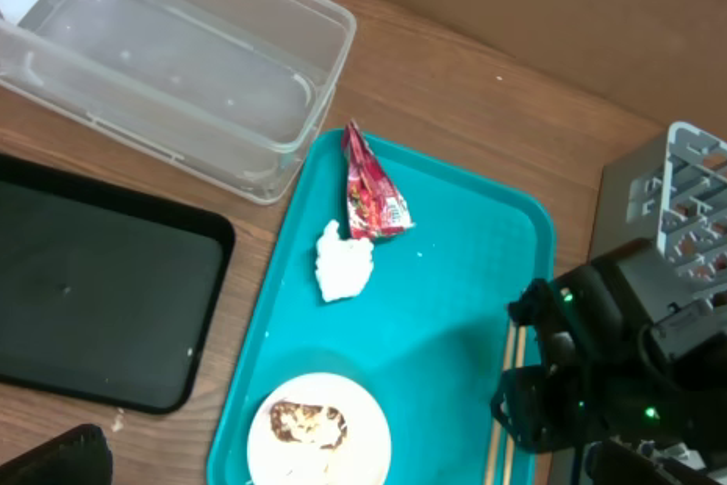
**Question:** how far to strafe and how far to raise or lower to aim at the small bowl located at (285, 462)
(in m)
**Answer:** left: 0.059, then down: 0.262

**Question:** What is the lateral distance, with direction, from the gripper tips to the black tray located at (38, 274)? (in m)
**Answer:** left: 0.280

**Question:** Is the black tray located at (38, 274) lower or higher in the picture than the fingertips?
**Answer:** higher

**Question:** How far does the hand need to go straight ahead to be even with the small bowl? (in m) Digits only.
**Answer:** 0.247

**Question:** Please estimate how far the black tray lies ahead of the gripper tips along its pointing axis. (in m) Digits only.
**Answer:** 0.329

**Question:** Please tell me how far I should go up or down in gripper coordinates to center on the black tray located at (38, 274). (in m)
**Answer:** down: 0.125

